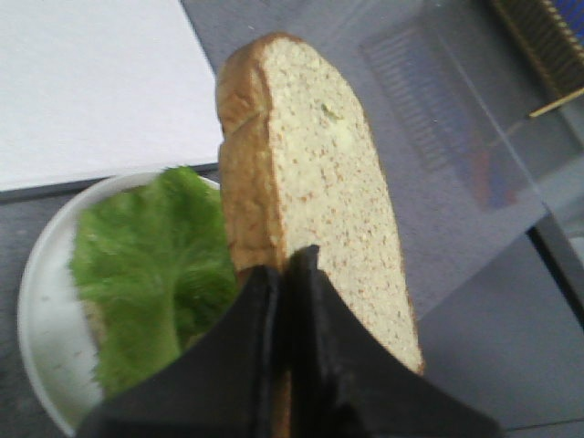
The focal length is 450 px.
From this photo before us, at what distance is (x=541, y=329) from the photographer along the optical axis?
0.884 metres

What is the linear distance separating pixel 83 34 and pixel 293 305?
31.6 cm

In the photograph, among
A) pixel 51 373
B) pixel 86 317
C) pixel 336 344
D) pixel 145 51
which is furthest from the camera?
pixel 145 51

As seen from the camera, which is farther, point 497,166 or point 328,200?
point 497,166

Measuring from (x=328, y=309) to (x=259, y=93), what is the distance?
7.2 centimetres

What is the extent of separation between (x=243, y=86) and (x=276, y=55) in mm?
17

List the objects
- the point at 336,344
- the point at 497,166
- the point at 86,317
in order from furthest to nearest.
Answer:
1. the point at 497,166
2. the point at 86,317
3. the point at 336,344

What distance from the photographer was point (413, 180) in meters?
0.579

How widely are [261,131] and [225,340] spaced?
69 millimetres

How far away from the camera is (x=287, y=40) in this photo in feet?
0.514

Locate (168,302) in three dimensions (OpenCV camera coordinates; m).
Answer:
(-0.067, 0.056, 0.242)

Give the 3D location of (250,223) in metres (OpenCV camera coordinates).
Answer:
(-0.012, 0.007, 0.130)

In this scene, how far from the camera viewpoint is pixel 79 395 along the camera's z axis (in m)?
0.230

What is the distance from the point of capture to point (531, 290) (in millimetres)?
884

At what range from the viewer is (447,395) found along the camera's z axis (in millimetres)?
69

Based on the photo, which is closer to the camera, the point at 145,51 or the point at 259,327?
the point at 259,327

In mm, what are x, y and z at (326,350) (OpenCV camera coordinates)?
(6, 27, 80)

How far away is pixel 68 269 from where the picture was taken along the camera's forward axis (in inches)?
10.00

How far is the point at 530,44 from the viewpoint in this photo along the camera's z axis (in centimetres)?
122.4

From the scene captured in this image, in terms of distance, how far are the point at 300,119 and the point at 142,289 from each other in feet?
0.475

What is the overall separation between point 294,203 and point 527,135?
3.367ft

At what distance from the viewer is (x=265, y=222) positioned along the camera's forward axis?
0.420 feet

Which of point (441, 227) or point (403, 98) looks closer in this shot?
point (441, 227)
